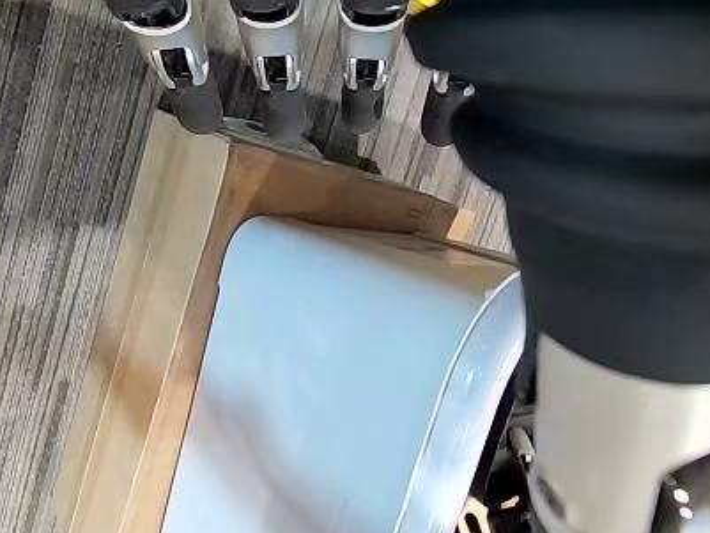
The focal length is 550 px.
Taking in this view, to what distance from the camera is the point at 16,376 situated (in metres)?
0.533

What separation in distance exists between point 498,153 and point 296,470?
1.051 feet

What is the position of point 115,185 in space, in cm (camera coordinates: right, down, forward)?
(-23.9, -8.1, 52.8)

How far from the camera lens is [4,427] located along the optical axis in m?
0.542

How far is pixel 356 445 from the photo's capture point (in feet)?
1.021

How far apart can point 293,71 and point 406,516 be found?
198mm

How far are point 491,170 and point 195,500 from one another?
44.6 cm

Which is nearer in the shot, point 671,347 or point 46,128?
point 671,347

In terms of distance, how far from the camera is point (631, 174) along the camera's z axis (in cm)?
5.6

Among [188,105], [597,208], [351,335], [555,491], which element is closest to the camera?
[597,208]

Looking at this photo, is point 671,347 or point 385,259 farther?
point 385,259

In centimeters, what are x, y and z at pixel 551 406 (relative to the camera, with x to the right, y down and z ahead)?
(2.7, 2.0, 8.2)

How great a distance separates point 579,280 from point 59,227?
1.782ft

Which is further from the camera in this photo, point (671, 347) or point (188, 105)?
point (188, 105)

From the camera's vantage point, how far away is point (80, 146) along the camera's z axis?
49.8cm

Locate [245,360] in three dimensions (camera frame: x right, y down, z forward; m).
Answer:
(-0.082, 0.070, 0.404)

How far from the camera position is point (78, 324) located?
0.553 metres

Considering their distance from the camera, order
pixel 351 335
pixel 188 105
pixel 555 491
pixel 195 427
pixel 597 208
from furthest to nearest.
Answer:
pixel 195 427 → pixel 351 335 → pixel 188 105 → pixel 555 491 → pixel 597 208

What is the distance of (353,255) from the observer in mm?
345

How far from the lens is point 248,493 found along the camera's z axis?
0.385 m

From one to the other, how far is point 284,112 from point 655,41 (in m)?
0.134

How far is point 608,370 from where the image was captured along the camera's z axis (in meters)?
0.071

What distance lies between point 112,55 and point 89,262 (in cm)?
20.4
